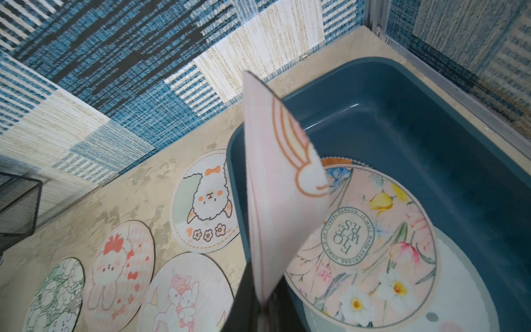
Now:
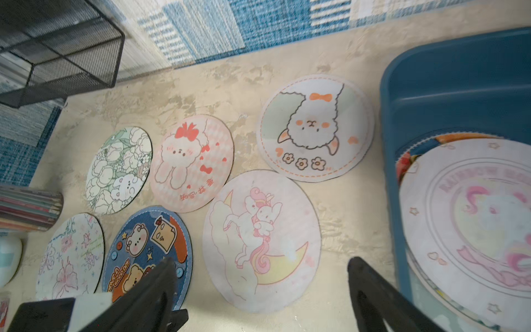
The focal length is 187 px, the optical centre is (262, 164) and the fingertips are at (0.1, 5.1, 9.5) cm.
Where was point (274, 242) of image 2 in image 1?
[198, 325]
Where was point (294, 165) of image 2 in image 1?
[202, 239]
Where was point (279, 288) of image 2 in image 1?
out of view
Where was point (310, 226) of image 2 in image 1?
[224, 293]
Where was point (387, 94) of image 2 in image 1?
[231, 163]
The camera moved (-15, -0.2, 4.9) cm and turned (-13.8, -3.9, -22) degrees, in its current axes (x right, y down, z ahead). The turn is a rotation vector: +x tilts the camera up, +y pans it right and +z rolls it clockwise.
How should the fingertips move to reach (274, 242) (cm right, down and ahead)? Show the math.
Same point in image 1: (198, 325)
Lens distortion: small
With the camera's turn undone = (198, 325) rotated by (13.8, 3.9, 22) degrees = (180, 231)
Disparity in x = 180 - 274 = -94 px
Pixels from centre = 180 - 262 = -82 px
Depth = (focal length * move right - pixels from centre * move ahead) / disparity = (187 * (-15) - (-82) * 4.9) / (-94) = (-2805 - (-401.8)) / (-94) = -2403.2 / (-94) = 25.6 cm
Right of the camera ≈ 1.7 cm
Down from the camera ≈ 9.9 cm
From the fingertips = (right, down, depth) - fingertips = (1.7, 9.9, 25.6) - (0.1, 5.1, 9.5) = (1.6, 4.8, 16.1) cm
If I closed now, would that point be between the fingertips? no
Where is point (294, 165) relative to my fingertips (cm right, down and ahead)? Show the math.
Same point in image 1: (202, 239)
Lens distortion: small
With the camera's turn undone = (202, 239) rotated by (13.8, 3.9, 22) degrees = (204, 167)
Disparity in x = 204 - 294 = -90 px
Pixels from centre = 204 - 262 = -58 px
Depth = (focal length * move right - pixels from centre * move ahead) / disparity = (187 * (-15) - (-58) * 4.9) / (-90) = (-2805 - (-284.2)) / (-90) = -2520.8 / (-90) = 28.0 cm
Right of the camera = (x - centre x) * depth / focal length = (294 - 262) * 28.0 / 187 = 4.8 cm
Down from the camera = (y - centre y) * depth / focal length = (165 - 164) * 28.0 / 187 = 0.1 cm
From the fingertips = (right, down, depth) - fingertips = (4.8, 0.1, 28.0) - (0.1, 5.1, 9.5) = (4.7, -5.0, 18.5) cm
If I closed now, would that point be between the fingertips? no
